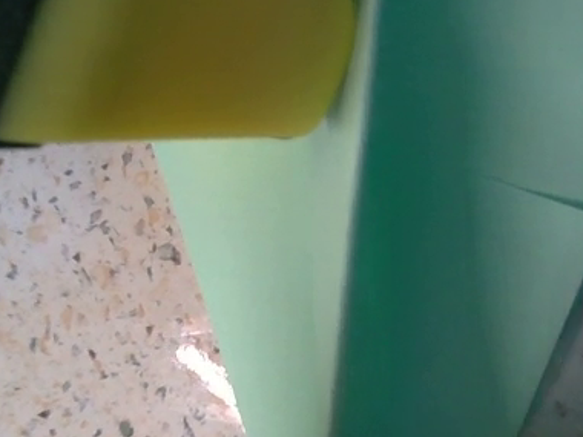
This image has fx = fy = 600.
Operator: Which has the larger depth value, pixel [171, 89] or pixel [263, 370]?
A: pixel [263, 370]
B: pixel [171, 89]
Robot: A
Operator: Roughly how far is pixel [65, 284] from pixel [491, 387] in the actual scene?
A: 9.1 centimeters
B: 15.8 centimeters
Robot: A
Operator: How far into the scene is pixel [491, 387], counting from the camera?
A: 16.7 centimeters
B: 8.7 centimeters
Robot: B
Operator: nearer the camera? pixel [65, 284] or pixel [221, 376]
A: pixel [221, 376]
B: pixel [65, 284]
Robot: A
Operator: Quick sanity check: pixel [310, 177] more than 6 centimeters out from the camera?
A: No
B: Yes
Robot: B
